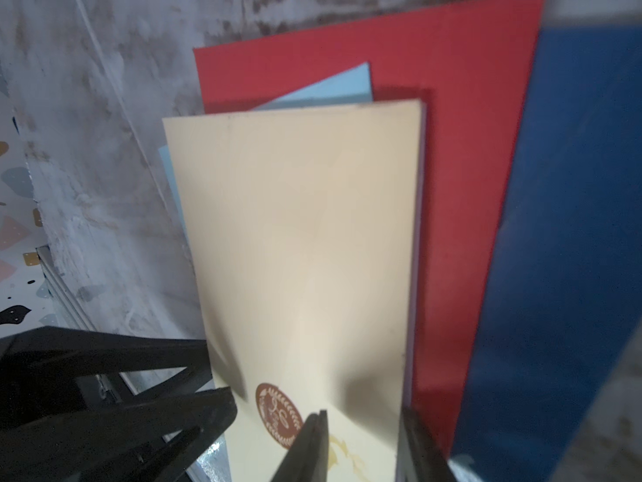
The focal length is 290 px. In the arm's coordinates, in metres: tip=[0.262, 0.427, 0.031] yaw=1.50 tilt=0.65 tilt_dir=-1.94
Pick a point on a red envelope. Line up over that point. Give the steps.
Red envelope: at (458, 182)
Spot straight below the gripper: (365, 428)
Error right in the picture ~ 0.021 m
Error up in the picture ~ 0.073 m
Picture right, in the arm's axes = (cos(yaw), sin(yaw)) = (cos(1.50), sin(1.50)) = (0.071, 0.997)
Picture up, in the arm's axes = (-sin(yaw), cos(yaw)) = (-0.997, 0.071)
Move = error right * picture right + error up * picture up = 0.021 * (0.071, 0.997) + 0.073 * (-0.997, 0.071) = (-0.071, 0.026) m
Goal = tip + move = (0.262, 0.427) + (-0.071, 0.026) = (0.191, 0.453) m
Length of the move = sqrt((-0.071)**2 + 0.026**2) = 0.076 m
Lined up already (within 0.02 m)? 0.076 >= 0.02, so no
